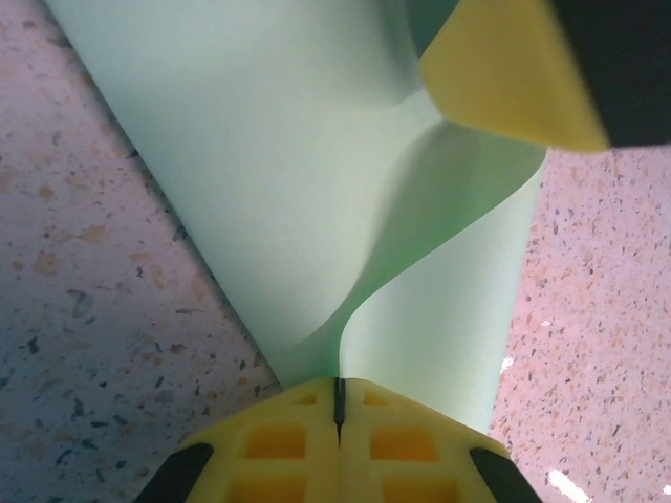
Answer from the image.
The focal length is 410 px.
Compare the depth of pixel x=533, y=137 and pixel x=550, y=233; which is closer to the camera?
Pixel x=533, y=137.
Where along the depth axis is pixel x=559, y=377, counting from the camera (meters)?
0.145 metres.
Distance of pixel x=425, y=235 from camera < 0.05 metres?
No.
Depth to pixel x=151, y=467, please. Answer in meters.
0.082 metres.
